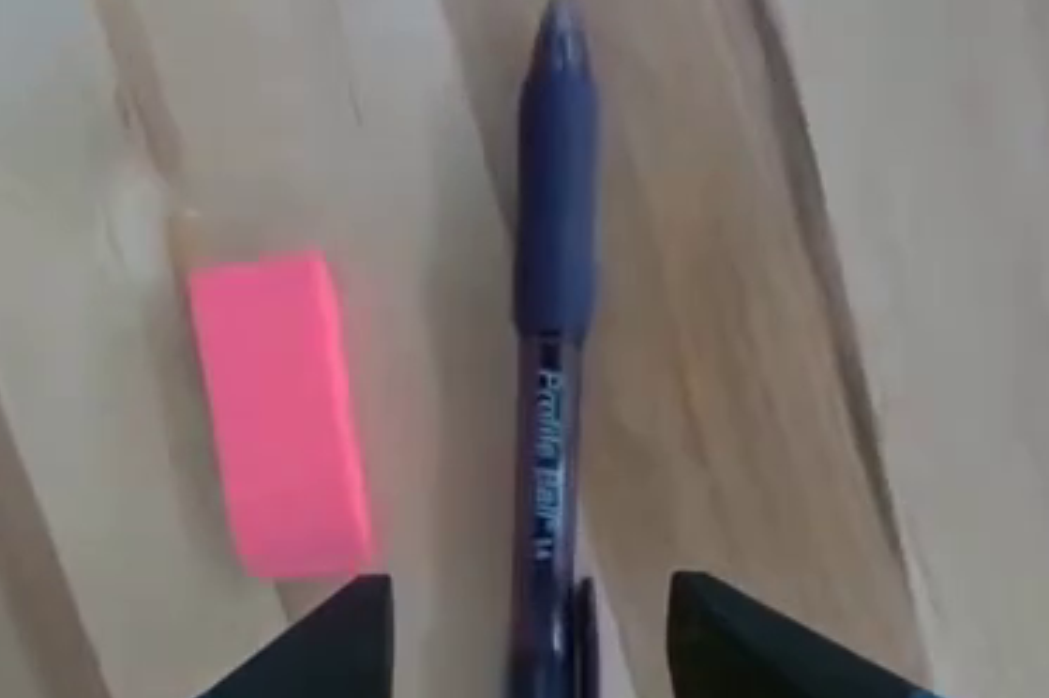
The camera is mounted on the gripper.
How long is the pink eraser at [282, 409], measured along its longest visible side? A rough figure will do. 2 inches.
What's the depth of the dark blue pen at [544, 454] in this frame? A rough figure will do. 5 inches.
